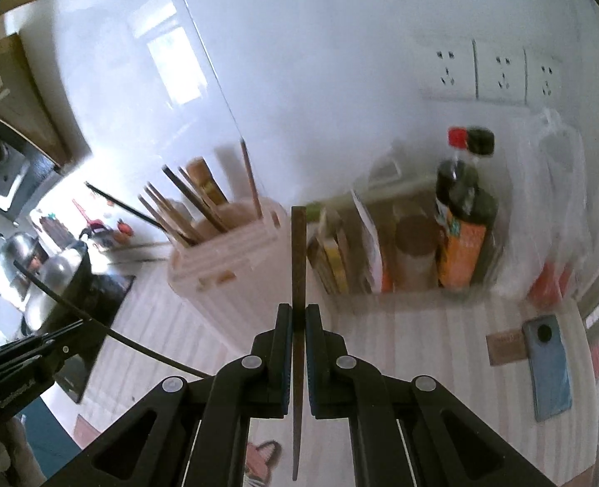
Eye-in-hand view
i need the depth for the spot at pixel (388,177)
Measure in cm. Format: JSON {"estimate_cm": 33.5}
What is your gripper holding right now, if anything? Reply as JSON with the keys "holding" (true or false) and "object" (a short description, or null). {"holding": true, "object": "thin brown stick, like a chopstick"}
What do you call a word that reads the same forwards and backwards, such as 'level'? A palindrome
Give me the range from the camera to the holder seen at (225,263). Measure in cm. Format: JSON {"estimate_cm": 22.8}
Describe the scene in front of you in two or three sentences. You are looking at a kitchen counter with a striped surface against a pale, shiny wall. A light-coloured container of sticks and utensils stands near a bin holding packets and bottles, with a plastic bag to the right. Metal cookware sits on the left, and a blue-grey phone lies on the right side of the counter.
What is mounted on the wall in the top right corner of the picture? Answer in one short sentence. It's a row of white electrical sockets.
